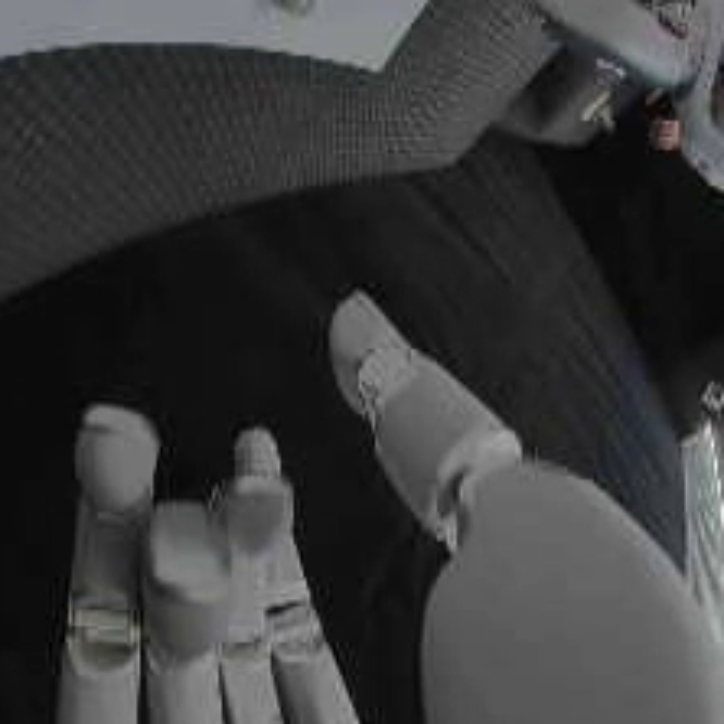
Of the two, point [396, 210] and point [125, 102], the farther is point [396, 210].
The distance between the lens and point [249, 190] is 15.4 inches.
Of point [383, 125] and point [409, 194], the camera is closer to point [383, 125].
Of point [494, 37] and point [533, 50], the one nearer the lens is point [494, 37].
